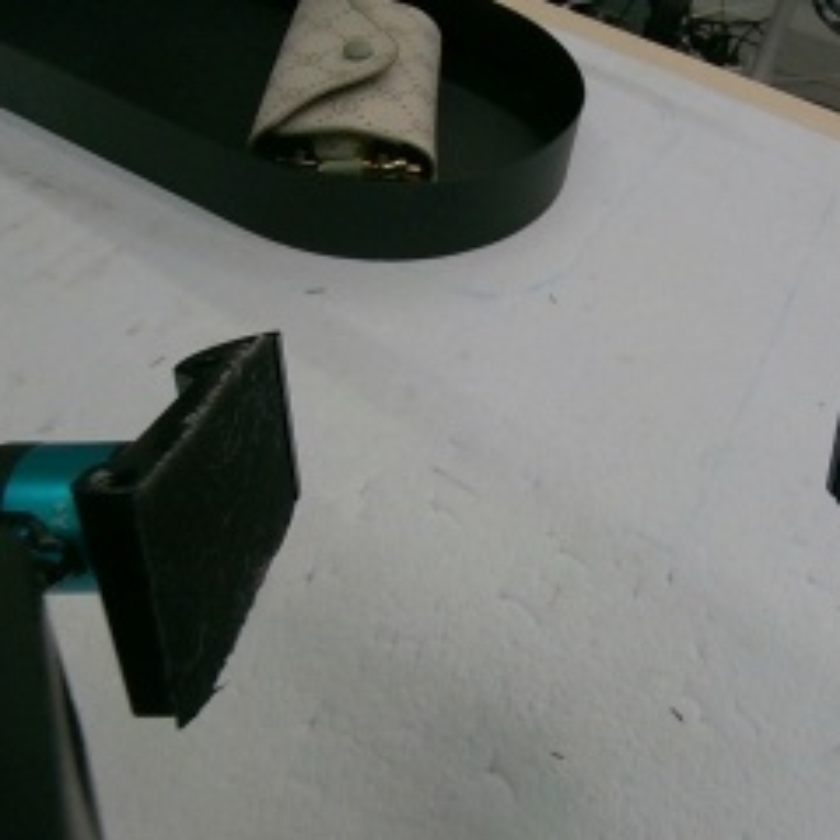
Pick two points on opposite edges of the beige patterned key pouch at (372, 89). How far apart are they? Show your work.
Physical size ≈ 5.8 cm
Edges: (272, 86), (437, 92)
Size in the image = √((437 - 272)² + (92 - 86)²) = 165 px
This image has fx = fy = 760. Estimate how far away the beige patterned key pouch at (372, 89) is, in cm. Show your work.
Distance = focal length · physical size / size in the image = 760 · 5.8 / 165 = 26.7 cm
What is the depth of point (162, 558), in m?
0.075
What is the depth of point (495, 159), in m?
0.302
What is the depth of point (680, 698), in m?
0.172
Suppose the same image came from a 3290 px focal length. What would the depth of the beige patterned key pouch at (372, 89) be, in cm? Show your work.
Distance = focal length · physical size / size in the image = 3290 · 5.8 / 165 = 115.6 cm
